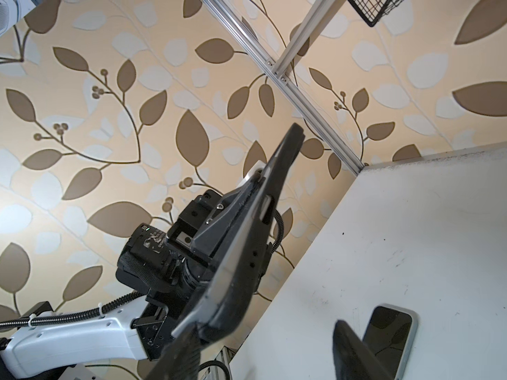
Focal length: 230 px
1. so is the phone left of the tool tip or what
No
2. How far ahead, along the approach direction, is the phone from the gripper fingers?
171 millimetres
